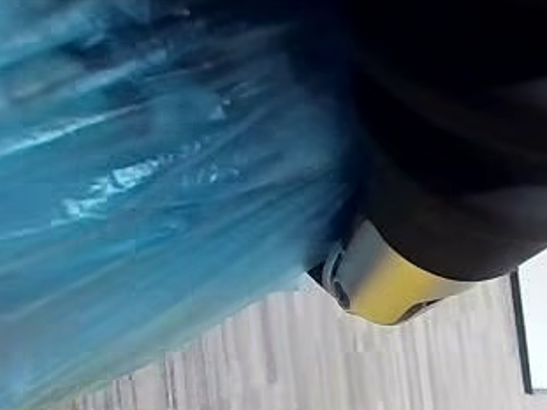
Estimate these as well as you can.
farther object (the surface at column 46, row 23 | the surface at column 153, row 398)	the surface at column 153, row 398
nearer of the surface at column 171, row 64 and the surface at column 150, row 310	the surface at column 171, row 64
distance camera to the surface at column 120, row 370	10.8 cm
